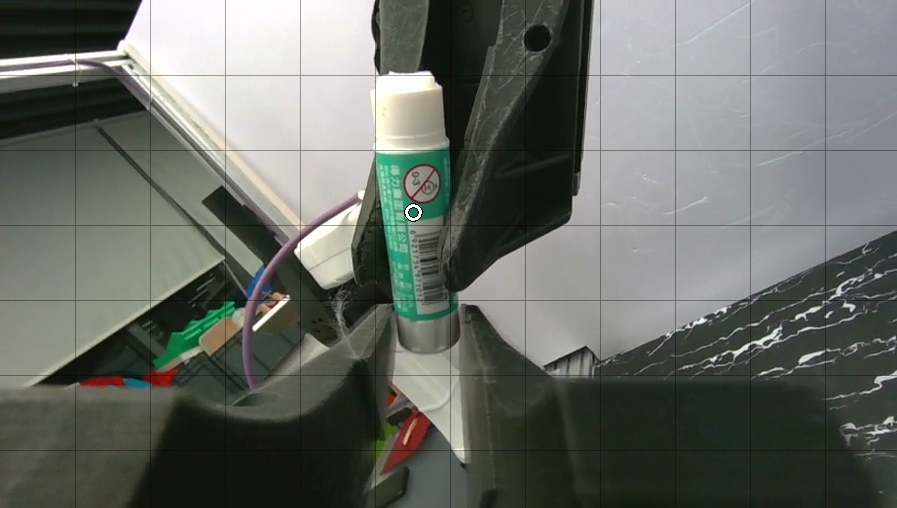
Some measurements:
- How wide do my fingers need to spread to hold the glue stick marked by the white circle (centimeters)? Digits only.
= 1.7
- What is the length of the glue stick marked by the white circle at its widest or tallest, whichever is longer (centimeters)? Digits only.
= 7.3
